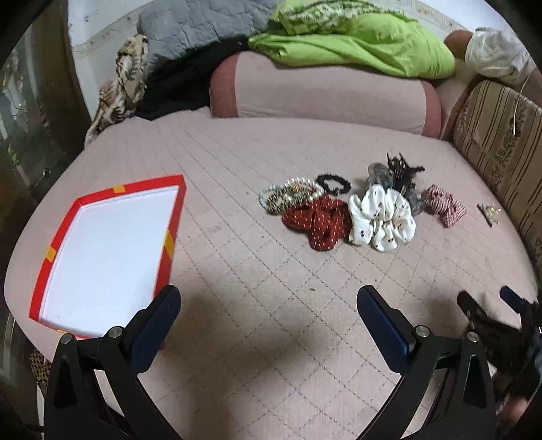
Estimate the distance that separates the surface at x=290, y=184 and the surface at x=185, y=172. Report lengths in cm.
20.1 centimeters
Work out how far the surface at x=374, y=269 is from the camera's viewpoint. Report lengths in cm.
22.9 centimeters
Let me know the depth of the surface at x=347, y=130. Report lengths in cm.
48.0 centimeters
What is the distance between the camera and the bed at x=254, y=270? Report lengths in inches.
9.2 inches
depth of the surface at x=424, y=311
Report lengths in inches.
7.2 inches
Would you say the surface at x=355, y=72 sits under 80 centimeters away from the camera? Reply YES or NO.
YES
